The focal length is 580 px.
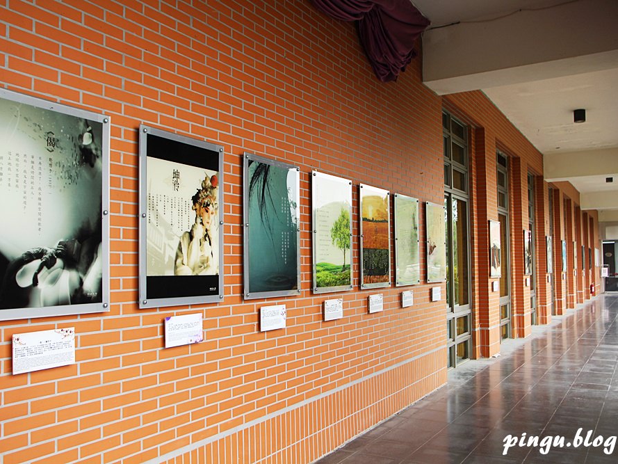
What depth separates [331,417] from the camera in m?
4.46

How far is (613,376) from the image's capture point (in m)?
7.73

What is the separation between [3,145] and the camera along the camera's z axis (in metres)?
2.19

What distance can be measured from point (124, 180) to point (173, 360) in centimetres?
96

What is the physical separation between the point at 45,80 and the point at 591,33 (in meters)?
4.99

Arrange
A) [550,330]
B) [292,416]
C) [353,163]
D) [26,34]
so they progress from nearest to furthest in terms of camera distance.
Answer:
[26,34] → [292,416] → [353,163] → [550,330]

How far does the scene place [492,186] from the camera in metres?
9.43

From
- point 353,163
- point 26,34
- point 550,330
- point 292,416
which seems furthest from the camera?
point 550,330

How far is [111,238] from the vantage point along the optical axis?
2652 mm

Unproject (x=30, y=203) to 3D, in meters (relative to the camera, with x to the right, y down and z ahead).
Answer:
(-1.11, -0.11, 2.27)

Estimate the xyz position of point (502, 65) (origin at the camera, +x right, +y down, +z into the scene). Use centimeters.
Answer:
(197, -169, 589)

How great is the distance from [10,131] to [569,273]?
1996 cm

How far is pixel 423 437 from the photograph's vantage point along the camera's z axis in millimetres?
4887

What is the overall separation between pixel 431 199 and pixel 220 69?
390 cm

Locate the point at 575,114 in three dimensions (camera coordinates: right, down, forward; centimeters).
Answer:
(455, -200, 985)

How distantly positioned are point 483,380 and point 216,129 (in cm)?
545

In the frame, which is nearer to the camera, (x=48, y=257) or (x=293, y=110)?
(x=48, y=257)

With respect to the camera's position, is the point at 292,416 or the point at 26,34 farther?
the point at 292,416

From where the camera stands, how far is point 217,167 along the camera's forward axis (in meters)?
3.33

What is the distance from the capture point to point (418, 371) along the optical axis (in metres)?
6.15

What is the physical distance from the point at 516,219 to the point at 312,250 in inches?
325

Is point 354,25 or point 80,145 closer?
point 80,145

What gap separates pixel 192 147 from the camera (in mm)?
3143
